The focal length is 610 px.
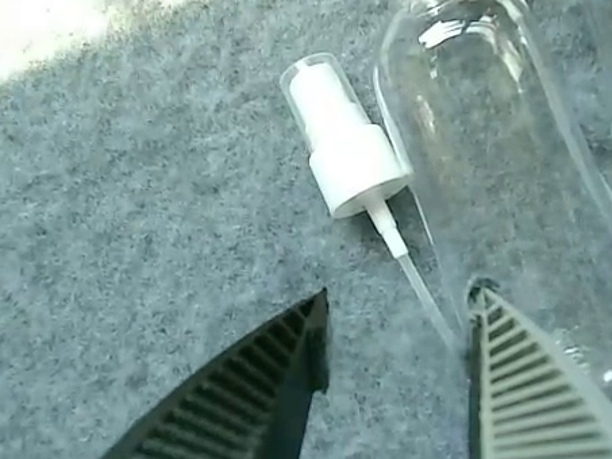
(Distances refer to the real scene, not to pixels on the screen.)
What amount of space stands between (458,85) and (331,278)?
0.212 ft

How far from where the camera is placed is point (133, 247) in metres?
0.193

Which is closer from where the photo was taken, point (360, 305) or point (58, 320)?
point (360, 305)

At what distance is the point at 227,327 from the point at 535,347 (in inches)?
3.91

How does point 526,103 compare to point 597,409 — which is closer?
point 597,409

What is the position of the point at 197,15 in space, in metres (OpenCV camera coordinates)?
(-0.033, -0.066, 0.189)

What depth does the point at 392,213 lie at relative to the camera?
16.9 centimetres

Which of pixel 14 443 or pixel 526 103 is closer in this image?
pixel 526 103

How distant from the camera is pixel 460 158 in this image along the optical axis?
16.5 cm

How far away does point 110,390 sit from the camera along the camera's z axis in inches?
7.61

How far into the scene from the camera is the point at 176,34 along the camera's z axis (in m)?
0.191

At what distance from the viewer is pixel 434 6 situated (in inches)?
5.92

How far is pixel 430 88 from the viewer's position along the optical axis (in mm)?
167

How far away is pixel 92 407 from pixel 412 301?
10.5 centimetres

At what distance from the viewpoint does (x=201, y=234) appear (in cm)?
18.6

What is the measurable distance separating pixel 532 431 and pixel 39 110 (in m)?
0.180

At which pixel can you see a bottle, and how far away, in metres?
[522,169], 0.160 metres

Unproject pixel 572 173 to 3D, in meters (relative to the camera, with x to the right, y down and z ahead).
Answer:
(0.070, -0.015, 0.156)
